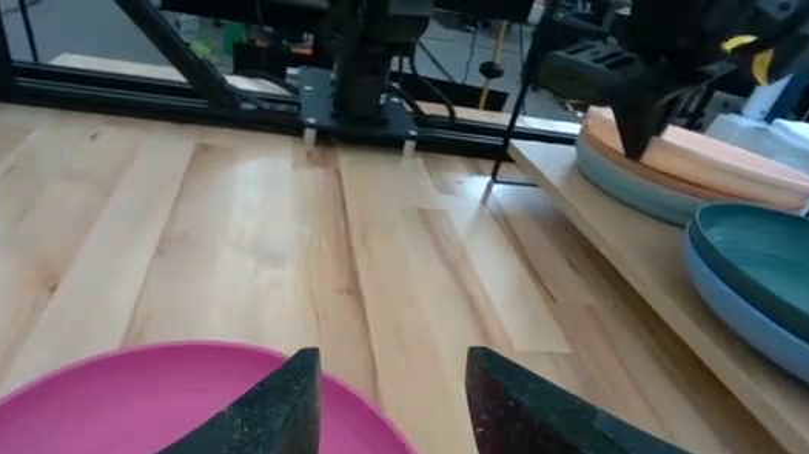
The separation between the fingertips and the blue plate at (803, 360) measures 23.4 centimetres.
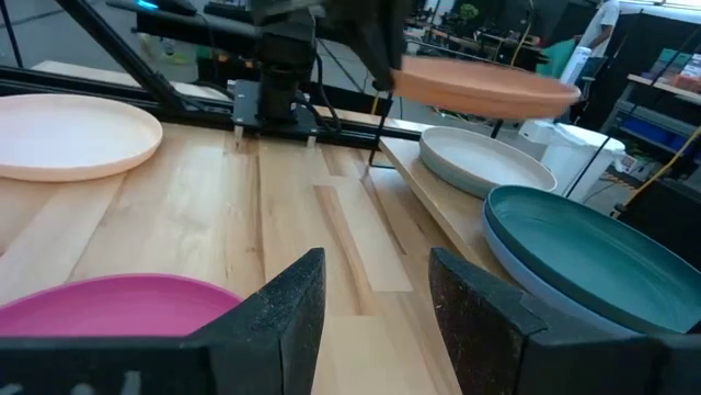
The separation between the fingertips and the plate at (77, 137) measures 42.5 centimetres.
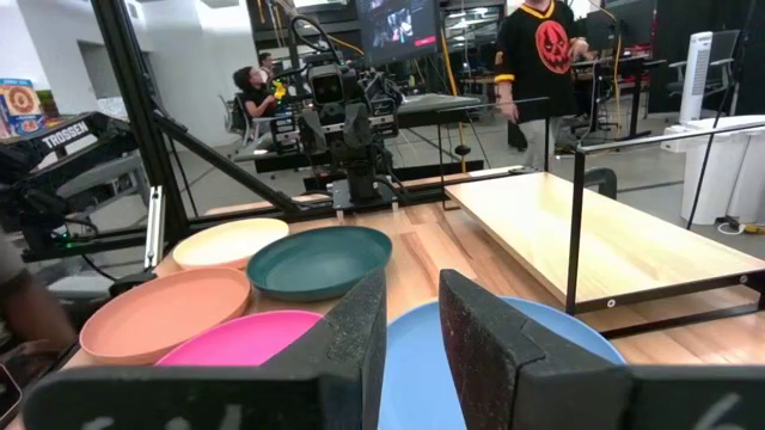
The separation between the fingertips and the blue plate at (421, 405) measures 23.2 centimetres.
